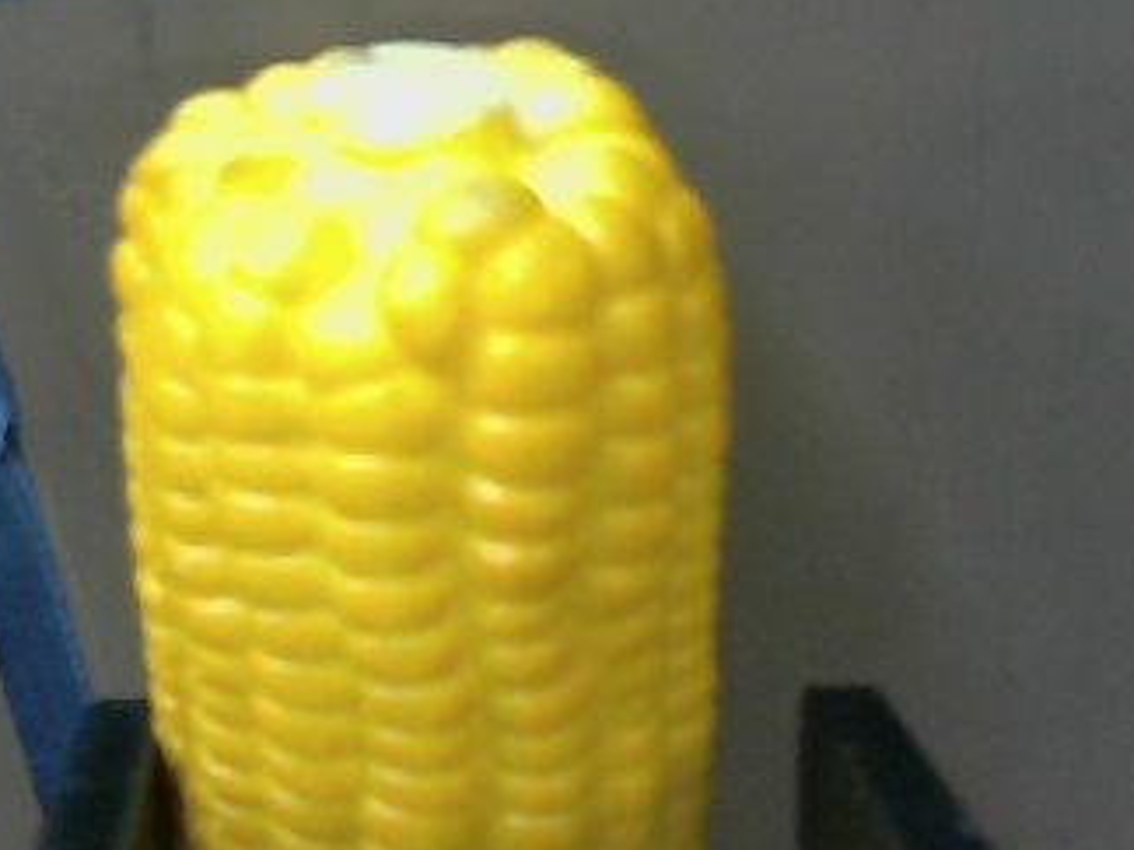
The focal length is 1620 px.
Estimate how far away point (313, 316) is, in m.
0.111
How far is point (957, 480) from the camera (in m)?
0.161
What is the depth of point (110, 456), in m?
0.168
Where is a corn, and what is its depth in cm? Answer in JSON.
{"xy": [421, 278], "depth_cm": 10.9}
